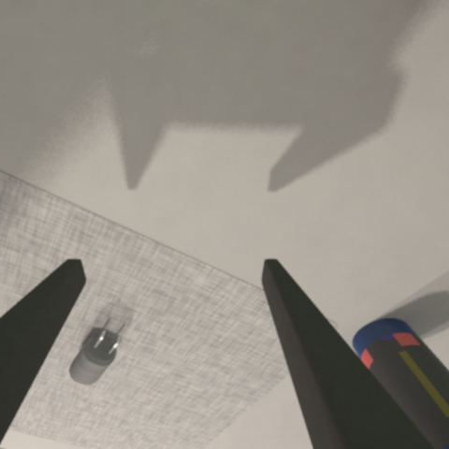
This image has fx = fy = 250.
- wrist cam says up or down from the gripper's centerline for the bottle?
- Down
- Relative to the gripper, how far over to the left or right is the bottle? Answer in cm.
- 15.6 centimeters to the right
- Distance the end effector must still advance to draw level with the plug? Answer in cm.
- 3.5 centimeters
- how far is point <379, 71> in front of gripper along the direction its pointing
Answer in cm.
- 6.1 centimeters
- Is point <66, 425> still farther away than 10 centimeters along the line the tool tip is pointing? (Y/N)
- N
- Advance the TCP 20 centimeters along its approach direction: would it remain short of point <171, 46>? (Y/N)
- N
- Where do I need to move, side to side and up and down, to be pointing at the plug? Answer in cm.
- 7.1 centimeters to the left / 11.6 centimeters down
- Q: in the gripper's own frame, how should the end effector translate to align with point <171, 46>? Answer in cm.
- 0.1 centimeters to the left / 8.8 centimeters up
